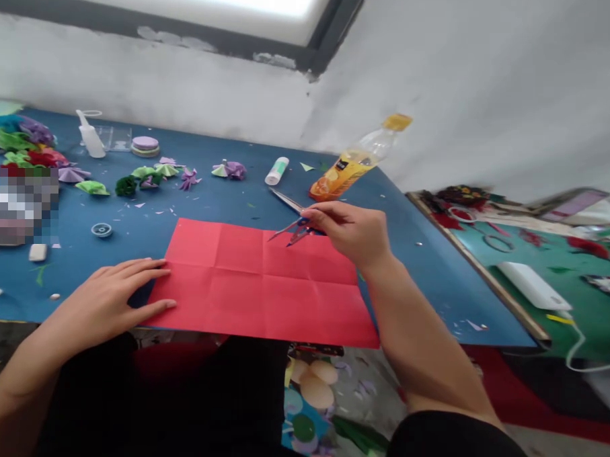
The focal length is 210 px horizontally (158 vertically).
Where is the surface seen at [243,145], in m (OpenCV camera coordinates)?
(-0.154, -0.292, 0.557)

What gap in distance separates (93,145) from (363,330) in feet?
1.94

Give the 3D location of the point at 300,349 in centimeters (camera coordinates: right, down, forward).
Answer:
(-2.4, 74.6, 105.6)

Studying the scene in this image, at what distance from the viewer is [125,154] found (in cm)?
35.1

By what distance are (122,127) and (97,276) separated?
50.0 centimetres

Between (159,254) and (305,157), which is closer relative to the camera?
(159,254)

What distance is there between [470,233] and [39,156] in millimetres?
1206

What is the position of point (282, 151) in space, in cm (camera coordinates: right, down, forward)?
(-5.9, -27.1, 59.7)

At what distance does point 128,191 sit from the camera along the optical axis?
278 millimetres

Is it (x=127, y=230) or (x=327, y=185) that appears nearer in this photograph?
(x=127, y=230)

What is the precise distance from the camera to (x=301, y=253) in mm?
373

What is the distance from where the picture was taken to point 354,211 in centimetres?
27.4

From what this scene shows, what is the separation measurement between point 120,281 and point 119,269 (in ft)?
0.10

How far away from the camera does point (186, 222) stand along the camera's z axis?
1.018 ft

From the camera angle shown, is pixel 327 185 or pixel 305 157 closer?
pixel 327 185

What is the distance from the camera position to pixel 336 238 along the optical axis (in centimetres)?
28.4

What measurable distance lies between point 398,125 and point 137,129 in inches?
20.73

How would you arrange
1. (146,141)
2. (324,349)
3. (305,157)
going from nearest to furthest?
(146,141)
(305,157)
(324,349)

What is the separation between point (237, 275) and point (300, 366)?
91.6cm

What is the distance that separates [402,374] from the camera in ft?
1.00

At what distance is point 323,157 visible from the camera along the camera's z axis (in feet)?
2.16

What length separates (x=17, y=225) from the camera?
0.17 m

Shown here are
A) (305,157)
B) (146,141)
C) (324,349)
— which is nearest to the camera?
(146,141)
